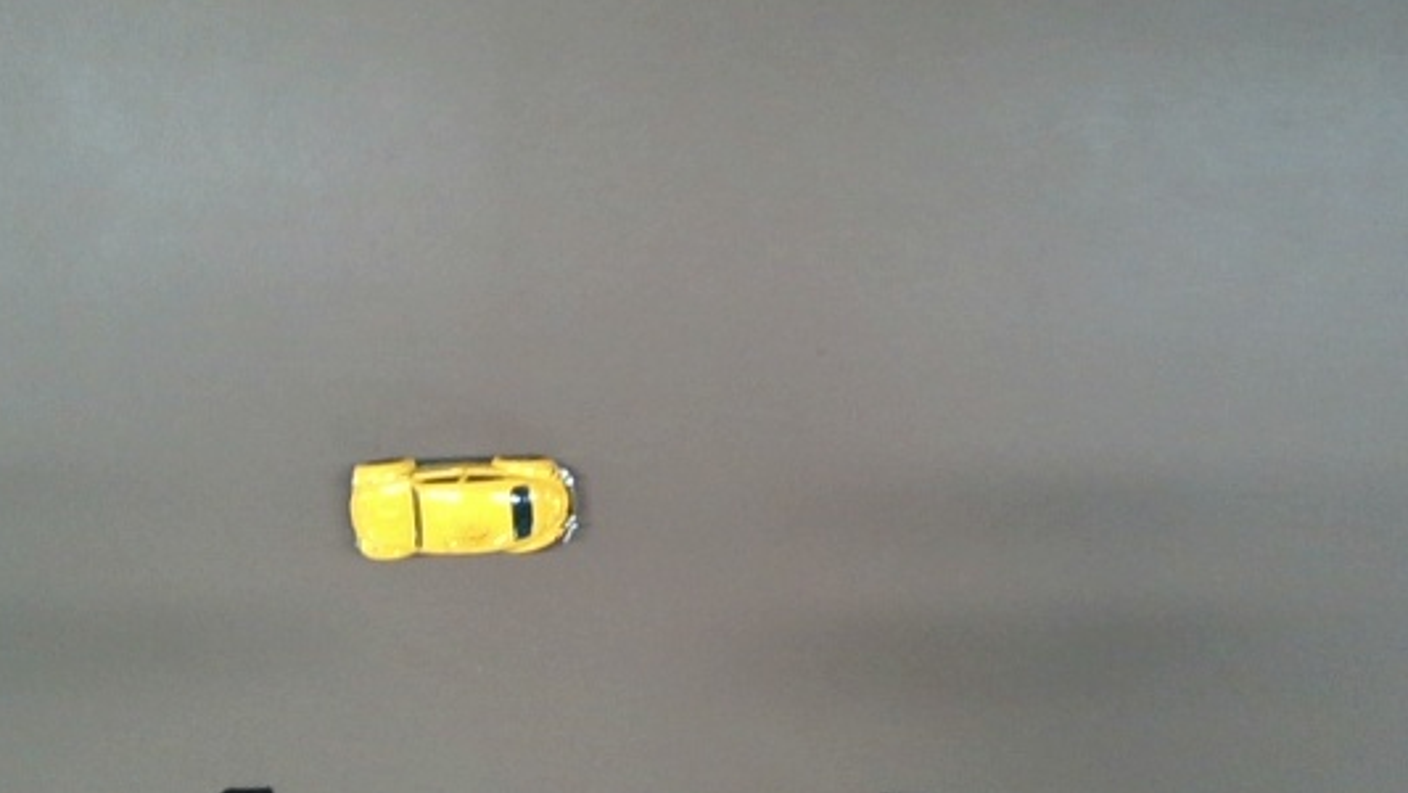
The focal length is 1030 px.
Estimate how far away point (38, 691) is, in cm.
53.0
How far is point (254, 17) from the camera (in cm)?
47.3
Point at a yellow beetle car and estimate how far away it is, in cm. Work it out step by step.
Position in the image: (508, 506)
Endpoints: (352, 510), (573, 501)
Size in the image = √((573 - 352)² + (510 - 501)²) = 221 px
True size ≈ 10.5 cm
Depth = focal length · true size / size in the image = 1030 · 10.5 / 221 = 48.9 cm
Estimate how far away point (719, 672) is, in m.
0.529
